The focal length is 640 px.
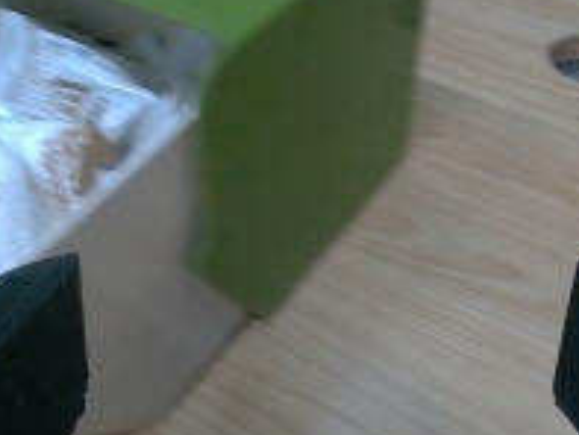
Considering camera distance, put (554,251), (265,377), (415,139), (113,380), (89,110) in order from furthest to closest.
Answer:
(415,139) → (554,251) → (265,377) → (89,110) → (113,380)

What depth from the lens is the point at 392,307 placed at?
10.31 inches

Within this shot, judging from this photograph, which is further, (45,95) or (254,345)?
(254,345)

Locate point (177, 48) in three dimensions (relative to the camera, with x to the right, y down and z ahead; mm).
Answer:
(-42, -62, 239)

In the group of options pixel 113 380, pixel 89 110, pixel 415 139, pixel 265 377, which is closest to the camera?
pixel 113 380

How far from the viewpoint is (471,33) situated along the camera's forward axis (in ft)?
1.289

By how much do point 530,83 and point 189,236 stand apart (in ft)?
0.790

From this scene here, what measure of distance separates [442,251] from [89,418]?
16.2cm

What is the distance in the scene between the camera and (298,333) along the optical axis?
0.254m

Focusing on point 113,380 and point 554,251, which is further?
point 554,251

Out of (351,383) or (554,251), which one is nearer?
(351,383)

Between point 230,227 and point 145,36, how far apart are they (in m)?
0.093

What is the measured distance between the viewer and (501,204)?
29.8 cm

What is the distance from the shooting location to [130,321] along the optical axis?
189 mm

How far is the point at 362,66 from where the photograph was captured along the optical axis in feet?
0.772

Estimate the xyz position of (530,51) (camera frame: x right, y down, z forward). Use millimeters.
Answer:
(137, -94, 378)

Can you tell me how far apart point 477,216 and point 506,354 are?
0.236 ft

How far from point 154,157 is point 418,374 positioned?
5.32 inches

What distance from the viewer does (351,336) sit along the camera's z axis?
25.3 centimetres

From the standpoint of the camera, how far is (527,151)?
0.322 meters

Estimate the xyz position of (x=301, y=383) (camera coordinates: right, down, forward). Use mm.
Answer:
(4, 63, 240)

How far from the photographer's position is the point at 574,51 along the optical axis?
0.391 m

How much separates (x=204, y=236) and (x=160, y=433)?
8.4 centimetres
